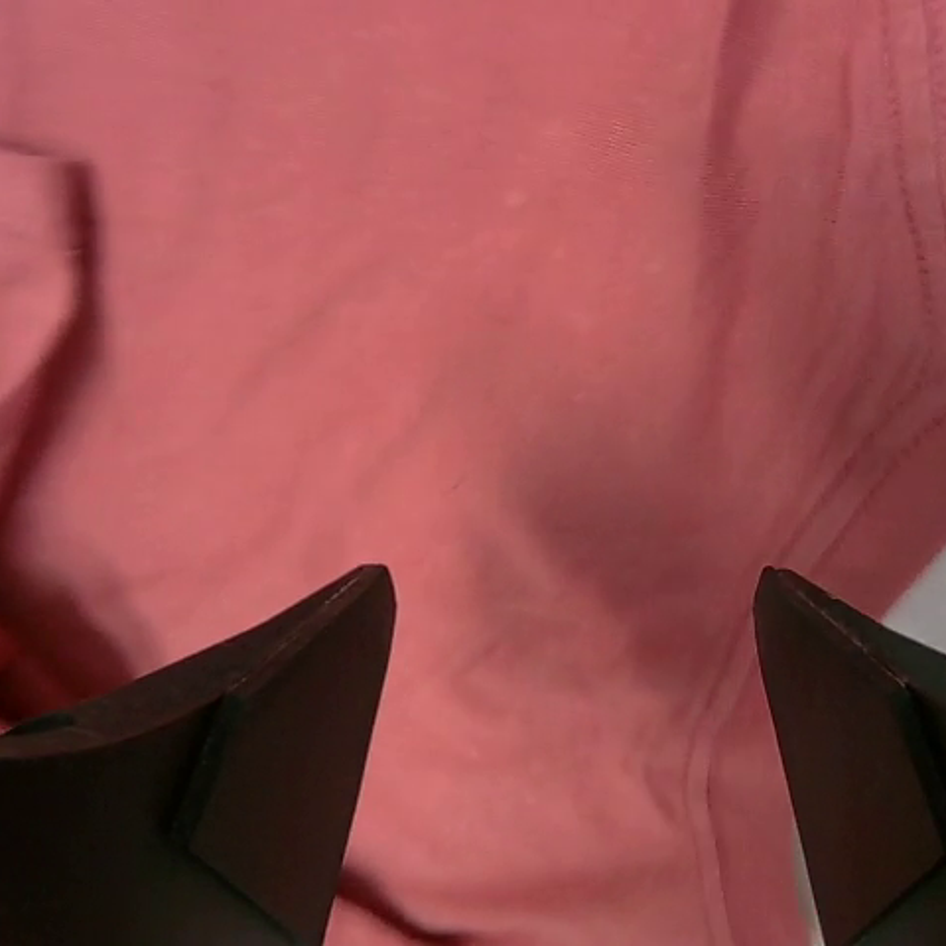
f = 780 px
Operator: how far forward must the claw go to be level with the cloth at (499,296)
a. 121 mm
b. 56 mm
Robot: b.
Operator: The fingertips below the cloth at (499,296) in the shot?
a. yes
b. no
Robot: a.
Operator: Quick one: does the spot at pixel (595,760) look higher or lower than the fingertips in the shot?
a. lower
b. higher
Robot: a.
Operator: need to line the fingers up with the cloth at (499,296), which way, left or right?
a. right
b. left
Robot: b.
